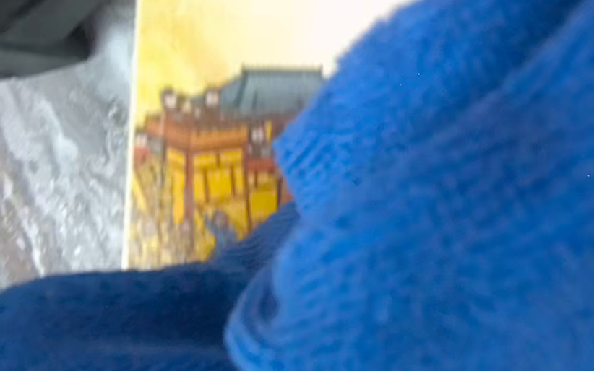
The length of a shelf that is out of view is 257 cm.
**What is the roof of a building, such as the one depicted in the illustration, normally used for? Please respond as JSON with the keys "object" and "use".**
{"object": "roof", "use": "sheltering a building from the weather"}

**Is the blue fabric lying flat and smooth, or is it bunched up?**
The blue fabric is bunched up.

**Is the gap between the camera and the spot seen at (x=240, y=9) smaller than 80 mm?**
No.

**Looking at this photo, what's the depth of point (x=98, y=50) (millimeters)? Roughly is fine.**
151

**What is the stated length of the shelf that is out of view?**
The stated length of the shelf is 257 cm.

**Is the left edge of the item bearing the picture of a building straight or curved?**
The left edge of that item is straight.

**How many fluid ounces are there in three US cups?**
There are 24 US fluid ounces in three US cups.

